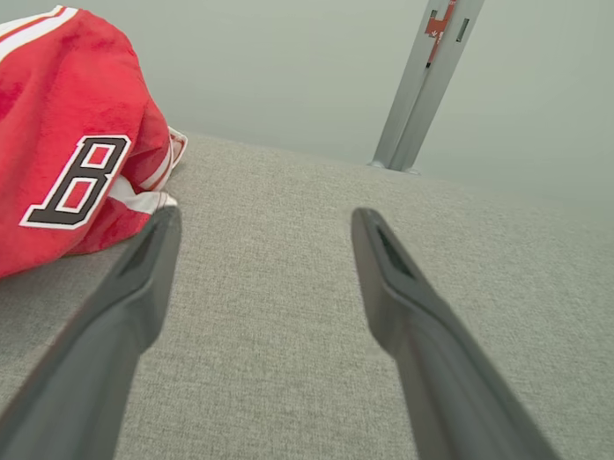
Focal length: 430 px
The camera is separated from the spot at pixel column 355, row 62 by 678 mm.
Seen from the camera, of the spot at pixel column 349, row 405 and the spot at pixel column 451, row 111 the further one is the spot at pixel column 451, row 111.
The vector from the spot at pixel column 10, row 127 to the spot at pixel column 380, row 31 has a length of 589 mm.
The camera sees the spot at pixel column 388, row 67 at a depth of 685 mm.
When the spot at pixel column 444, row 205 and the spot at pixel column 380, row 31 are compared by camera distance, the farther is the spot at pixel column 380, row 31.
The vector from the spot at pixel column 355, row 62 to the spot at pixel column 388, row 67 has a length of 52 mm.
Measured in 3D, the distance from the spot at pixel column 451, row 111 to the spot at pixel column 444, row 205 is 376 mm.
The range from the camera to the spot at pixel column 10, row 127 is 186 mm.
